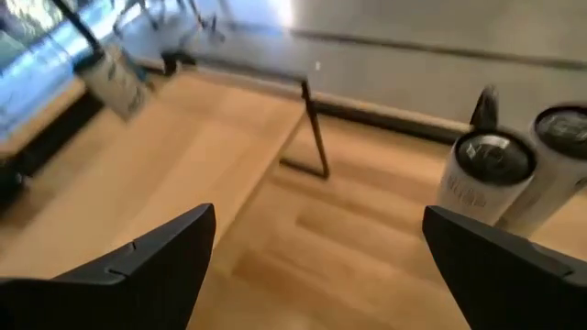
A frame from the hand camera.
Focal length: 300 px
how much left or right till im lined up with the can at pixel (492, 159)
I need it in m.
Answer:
Right by 0.132m.
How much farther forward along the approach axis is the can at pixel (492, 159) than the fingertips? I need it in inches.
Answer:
4.4in.
